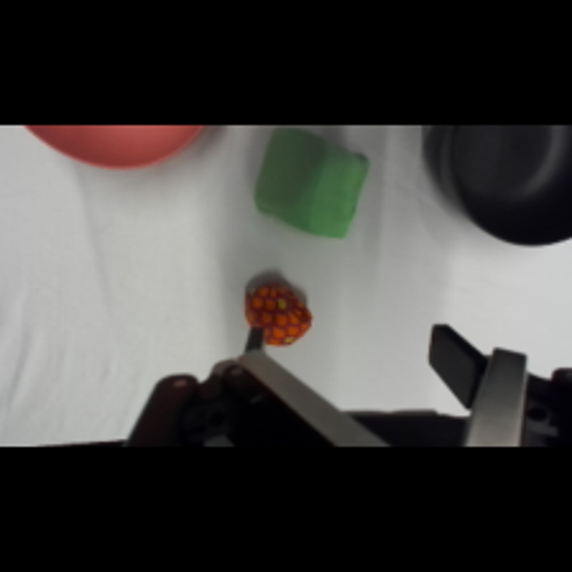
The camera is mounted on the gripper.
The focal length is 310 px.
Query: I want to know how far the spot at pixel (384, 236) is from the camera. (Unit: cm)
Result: It's 33.1 cm away.
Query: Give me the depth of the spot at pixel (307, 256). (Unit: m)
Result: Roughly 0.335 m.
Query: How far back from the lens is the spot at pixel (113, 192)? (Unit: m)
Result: Depth: 0.304 m.
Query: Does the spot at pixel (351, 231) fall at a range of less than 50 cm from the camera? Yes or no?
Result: yes
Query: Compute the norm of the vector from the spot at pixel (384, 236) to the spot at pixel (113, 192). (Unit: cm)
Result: 27.9 cm or so.
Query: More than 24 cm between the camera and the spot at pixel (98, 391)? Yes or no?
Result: yes
